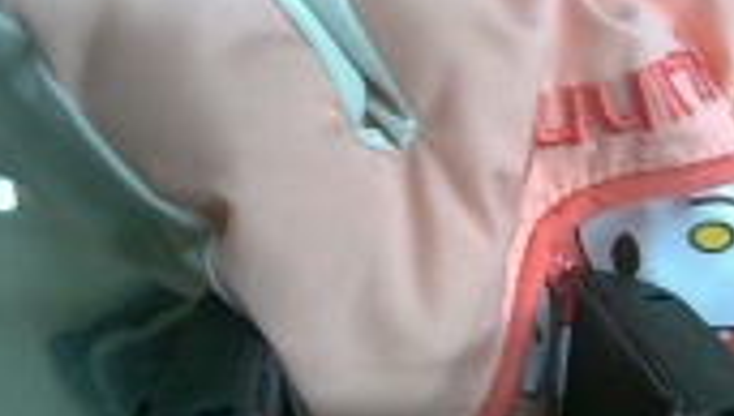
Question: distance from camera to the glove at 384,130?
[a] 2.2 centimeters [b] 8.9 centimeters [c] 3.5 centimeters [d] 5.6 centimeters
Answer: b

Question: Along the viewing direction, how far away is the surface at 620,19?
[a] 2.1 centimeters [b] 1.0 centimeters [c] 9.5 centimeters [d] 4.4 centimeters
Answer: c

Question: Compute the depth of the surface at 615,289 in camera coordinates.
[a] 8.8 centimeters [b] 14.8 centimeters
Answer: a

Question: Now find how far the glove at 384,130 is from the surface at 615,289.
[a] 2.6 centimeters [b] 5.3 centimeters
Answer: a

